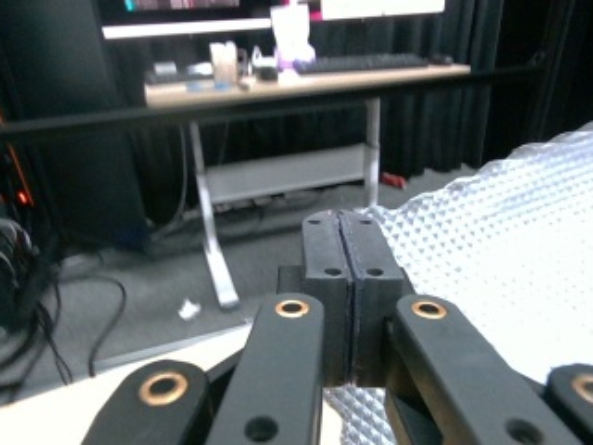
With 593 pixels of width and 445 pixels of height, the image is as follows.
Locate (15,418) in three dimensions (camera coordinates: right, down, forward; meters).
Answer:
(-0.247, 0.172, 0.351)

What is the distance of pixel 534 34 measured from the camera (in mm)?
1180

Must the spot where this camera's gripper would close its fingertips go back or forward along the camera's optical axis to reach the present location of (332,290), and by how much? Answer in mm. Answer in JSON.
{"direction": "back", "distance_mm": 33}

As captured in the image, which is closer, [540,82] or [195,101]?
[195,101]

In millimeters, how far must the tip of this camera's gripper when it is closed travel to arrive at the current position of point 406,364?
50

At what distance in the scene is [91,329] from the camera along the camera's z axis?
1.352 metres

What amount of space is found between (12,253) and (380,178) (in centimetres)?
178.2

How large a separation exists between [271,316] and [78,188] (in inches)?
67.39

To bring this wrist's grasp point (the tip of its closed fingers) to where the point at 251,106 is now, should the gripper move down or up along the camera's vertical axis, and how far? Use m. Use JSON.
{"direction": "up", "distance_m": 0.283}

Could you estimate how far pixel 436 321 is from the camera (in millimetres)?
68

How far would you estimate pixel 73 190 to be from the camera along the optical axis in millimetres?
1579

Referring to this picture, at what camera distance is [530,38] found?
1186 mm

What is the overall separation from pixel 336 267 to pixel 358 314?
0.034 ft

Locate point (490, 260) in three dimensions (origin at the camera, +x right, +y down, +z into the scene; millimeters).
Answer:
(83, 16, 173)

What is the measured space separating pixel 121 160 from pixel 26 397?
0.750 metres

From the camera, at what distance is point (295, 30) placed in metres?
1.372

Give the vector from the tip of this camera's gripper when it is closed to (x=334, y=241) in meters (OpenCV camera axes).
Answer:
(0.000, -0.003, -0.016)

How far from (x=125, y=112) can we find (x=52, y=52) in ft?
2.308

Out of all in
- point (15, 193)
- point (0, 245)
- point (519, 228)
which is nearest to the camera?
point (519, 228)

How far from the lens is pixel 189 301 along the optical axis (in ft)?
4.807

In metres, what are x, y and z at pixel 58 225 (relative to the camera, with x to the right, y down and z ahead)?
(-1.028, 0.012, 1.729)

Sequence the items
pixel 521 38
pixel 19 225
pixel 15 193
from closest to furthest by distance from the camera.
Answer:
pixel 521 38 → pixel 19 225 → pixel 15 193

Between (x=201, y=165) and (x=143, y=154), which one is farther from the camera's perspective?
(x=143, y=154)

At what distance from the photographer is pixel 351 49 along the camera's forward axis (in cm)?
171.3

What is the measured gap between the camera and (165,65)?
4.589 ft

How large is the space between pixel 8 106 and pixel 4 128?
93.2cm

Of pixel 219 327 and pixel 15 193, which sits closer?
pixel 219 327
